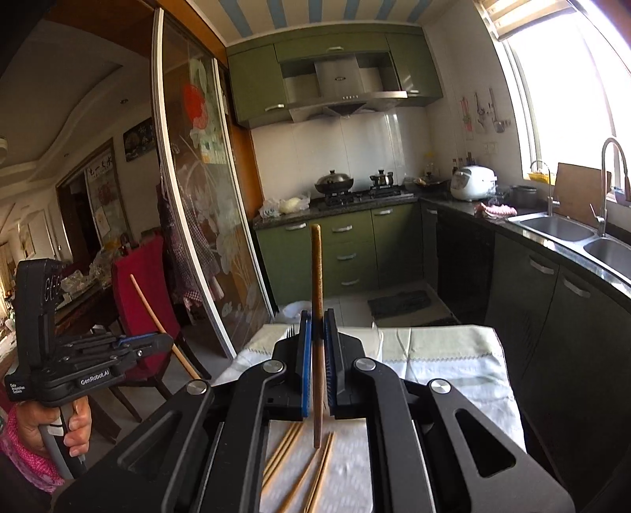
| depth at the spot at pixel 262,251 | 1.83m |
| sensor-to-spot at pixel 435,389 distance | 0.06m |
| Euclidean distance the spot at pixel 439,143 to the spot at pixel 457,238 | 1.21m |
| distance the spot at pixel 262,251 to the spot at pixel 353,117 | 1.48m |
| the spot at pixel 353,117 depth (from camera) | 1.95m |
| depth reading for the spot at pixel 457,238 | 1.21m |
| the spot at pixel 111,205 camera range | 2.27m |
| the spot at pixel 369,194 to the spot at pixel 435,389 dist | 1.99m |
